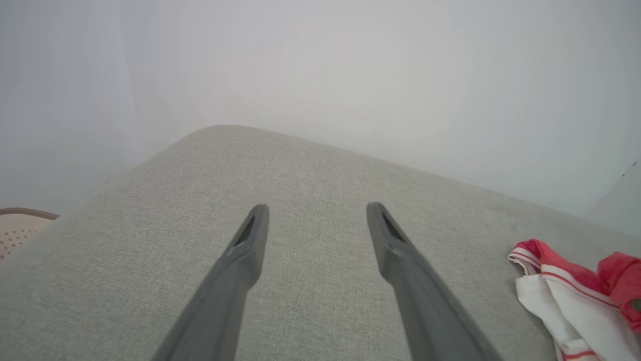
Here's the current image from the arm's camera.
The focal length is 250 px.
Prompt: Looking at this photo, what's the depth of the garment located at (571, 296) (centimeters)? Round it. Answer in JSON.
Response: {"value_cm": 23}

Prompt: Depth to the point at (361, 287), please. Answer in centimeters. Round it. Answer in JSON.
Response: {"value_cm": 22}

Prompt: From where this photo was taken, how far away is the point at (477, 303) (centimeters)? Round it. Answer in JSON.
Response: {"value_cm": 23}

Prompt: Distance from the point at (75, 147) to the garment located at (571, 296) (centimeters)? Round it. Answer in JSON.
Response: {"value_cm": 106}

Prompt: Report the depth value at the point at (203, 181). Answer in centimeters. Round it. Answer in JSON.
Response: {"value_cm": 32}

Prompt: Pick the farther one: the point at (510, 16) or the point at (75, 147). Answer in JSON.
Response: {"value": "point at (75, 147)"}

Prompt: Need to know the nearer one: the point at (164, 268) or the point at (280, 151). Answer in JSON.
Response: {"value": "point at (164, 268)"}

